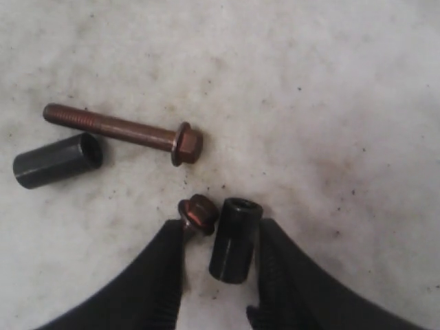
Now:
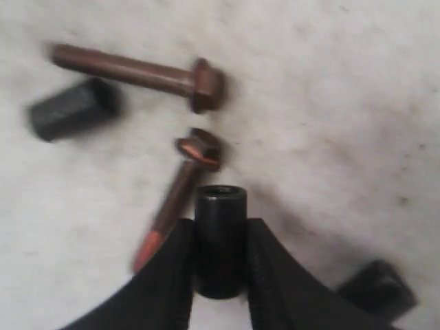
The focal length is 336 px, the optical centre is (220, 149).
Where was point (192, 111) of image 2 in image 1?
[172, 163]
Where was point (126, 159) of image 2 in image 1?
[109, 202]
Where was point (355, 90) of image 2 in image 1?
[306, 150]
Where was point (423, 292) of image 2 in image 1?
hidden
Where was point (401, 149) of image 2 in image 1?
[340, 196]
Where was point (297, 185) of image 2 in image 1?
hidden
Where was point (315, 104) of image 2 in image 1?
[275, 160]
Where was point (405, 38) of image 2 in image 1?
[343, 112]
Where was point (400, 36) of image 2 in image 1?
[339, 110]
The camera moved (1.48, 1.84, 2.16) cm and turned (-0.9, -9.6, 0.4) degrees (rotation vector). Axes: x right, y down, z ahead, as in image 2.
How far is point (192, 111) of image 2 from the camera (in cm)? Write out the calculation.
Match in image 1: (172, 163)
Lens distortion: small
Corrected for the turn = (172, 163) rotated by (0.9, 9.6, -0.4) degrees = (229, 158)
Disparity in y = 158 − 111 = 47 px
Pixels from centre = 158 − 149 = 9 px
Depth = (focal length × move down − pixels from centre × move ahead) / disparity = (336 × 1.84 − 9 × 2.16) / 47 = (618.24 − 19.44) / 47 = 598.8 / 47 = 12.7 cm
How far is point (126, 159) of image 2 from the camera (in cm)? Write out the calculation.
Match in image 1: (109, 202)
Lens distortion: small
Corrected for the turn = (109, 202) rotated by (0.9, 9.6, -0.4) degrees = (169, 195)
Disparity in x = 169 − 126 = 43 px
Pixels from centre = 169 − 220 = -51 px
Depth = (focal length × move right − pixels from centre × move ahead) / disparity = (336 × 1.48 − (-51) × 2.16) / 43 = (497.28 − (-110.16)) / 43 = 607.44 / 43 = 14.1 cm
